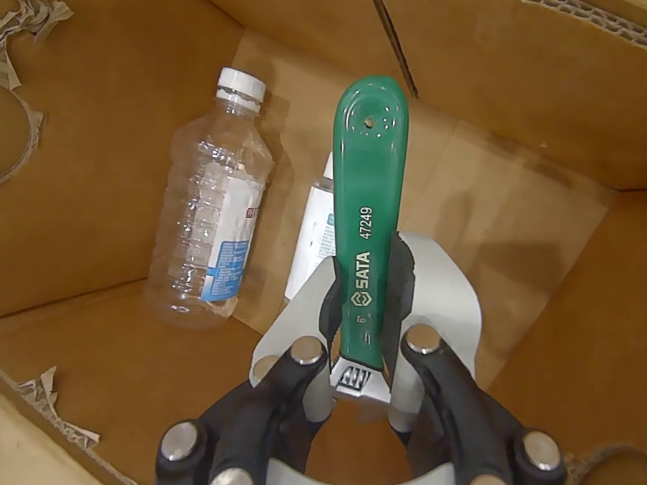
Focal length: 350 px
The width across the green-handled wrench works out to 0.020 metres.
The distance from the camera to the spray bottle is 0.233 metres.
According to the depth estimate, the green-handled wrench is 0.102 metres from the camera.
